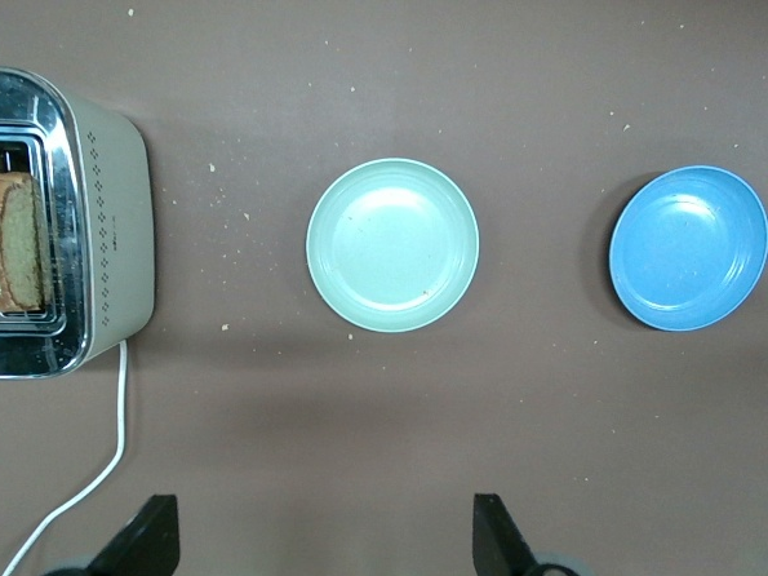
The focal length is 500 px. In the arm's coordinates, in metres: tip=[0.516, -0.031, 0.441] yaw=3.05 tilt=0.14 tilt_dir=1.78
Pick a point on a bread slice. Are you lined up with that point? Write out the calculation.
Bread slice: at (7, 199)
Where the gripper would land: (334, 286)
Offset right in the picture ~ -0.232 m
Offset up in the picture ~ 0.104 m
Picture right, in the arm's axes = (cos(yaw), sin(yaw)) = (cos(3.05), sin(3.05)) = (-0.996, 0.091)
Picture up, in the arm's axes = (-sin(yaw), cos(yaw)) = (-0.091, -0.996)
Move = offset right * picture right + offset up * picture up = -0.232 * (-0.996, 0.091) + 0.104 * (-0.091, -0.996) = (0.222, -0.125) m
Target = tip + move = (0.516, -0.031) + (0.222, -0.125) = (0.738, -0.156) m
Length of the move = sqrt(0.222**2 + (-0.125)**2) = 0.255 m
Lined up (within 0.02 m)? 0.255 >= 0.02, so no
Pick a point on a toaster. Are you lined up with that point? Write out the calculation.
Toaster: at (9, 122)
Where the gripper would land: (334, 286)
Offset right in the picture ~ -0.241 m
Offset up in the picture ~ 0.163 m
Picture right, in the arm's axes = (cos(yaw), sin(yaw)) = (cos(3.05), sin(3.05)) = (-0.996, 0.091)
Picture up, in the arm's axes = (-sin(yaw), cos(yaw)) = (-0.091, -0.996)
Move = offset right * picture right + offset up * picture up = -0.241 * (-0.996, 0.091) + 0.163 * (-0.091, -0.996) = (0.225, -0.184) m
Target = tip + move = (0.516, -0.031) + (0.225, -0.184) = (0.741, -0.215) m
Length of the move = sqrt(0.225**2 + (-0.184)**2) = 0.291 m
Lined up (within 0.02 m)? 0.291 >= 0.02, so no
